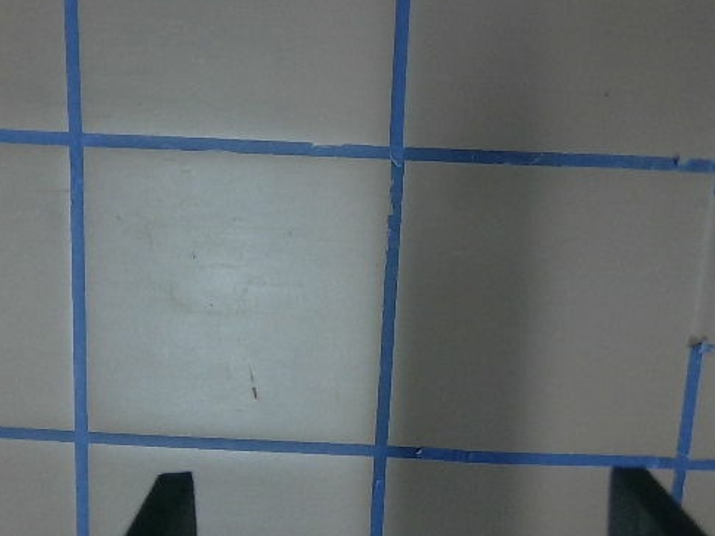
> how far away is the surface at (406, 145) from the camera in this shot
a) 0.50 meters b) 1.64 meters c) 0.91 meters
a)
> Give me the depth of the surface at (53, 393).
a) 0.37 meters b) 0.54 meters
b)
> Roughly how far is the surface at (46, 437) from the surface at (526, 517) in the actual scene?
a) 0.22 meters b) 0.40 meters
b)
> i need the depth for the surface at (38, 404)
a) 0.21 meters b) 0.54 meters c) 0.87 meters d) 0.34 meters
b)
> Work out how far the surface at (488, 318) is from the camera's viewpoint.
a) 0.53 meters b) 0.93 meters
a)
